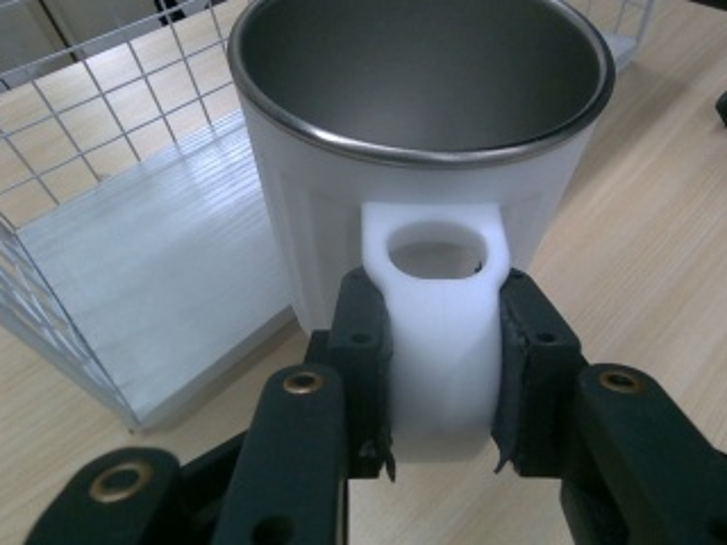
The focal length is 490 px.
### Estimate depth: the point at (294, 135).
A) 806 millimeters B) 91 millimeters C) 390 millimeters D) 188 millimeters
B)

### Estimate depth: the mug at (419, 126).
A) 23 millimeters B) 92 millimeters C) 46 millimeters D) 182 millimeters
D)

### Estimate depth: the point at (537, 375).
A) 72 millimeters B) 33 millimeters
A)

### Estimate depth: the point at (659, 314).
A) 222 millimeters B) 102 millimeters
A)

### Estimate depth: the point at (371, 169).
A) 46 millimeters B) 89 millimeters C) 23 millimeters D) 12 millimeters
B)

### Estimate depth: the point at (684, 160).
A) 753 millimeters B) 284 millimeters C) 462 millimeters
B)

